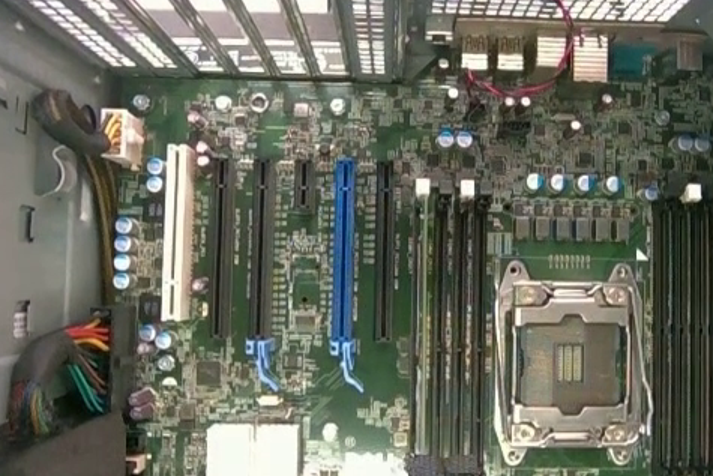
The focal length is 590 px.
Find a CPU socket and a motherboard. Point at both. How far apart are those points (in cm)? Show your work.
CPU socket: pixel (569, 367), depth ≈ 30.7 cm
Motherboard: pixel (379, 274), depth ≈ 30.5 cm
Difference in the image plane ≈ 11.0 cm
Depth difference = 30.7 − 30.5 = 0.2 cm
Straight-line distance = √(difference in the image plane² + depth difference²) = √(11.0² + 0.2²) = 11.0 cm
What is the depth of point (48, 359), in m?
0.234
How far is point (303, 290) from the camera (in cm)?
30.6
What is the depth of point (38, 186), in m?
0.249
